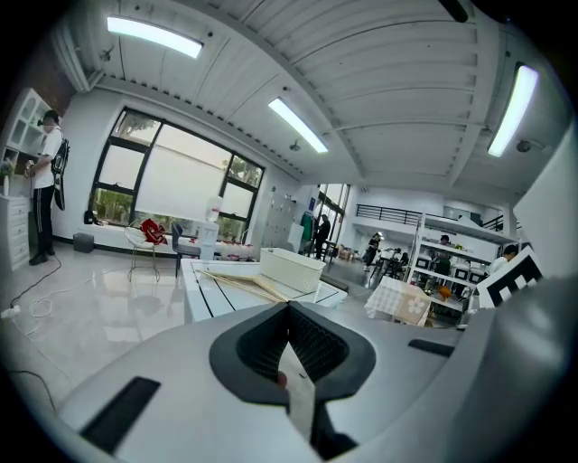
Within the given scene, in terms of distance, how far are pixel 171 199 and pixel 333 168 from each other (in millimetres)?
3806

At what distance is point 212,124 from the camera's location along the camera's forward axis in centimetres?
206.4

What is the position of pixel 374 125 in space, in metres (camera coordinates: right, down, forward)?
(1.282, -1.619, 1.536)

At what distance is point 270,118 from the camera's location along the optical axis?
2.02 m

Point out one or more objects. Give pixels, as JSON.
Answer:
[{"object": "hangers", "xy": [245, 281]}]

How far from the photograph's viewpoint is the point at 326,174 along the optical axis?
3.60 metres

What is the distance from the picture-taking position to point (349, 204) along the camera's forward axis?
4.69 metres

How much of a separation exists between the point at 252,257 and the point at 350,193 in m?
3.96

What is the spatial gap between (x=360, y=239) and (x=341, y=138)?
3884 millimetres

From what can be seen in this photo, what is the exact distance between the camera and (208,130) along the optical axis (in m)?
2.14

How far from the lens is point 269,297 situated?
513 millimetres

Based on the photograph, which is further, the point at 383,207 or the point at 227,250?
the point at 383,207

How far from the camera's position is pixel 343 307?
7.024ft

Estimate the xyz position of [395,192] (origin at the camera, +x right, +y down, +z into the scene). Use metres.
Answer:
(3.698, -1.421, 3.958)

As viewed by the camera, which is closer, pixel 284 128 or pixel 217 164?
pixel 284 128

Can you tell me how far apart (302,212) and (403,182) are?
282.9 centimetres

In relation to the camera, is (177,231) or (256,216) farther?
(256,216)

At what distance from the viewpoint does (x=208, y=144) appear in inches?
96.33
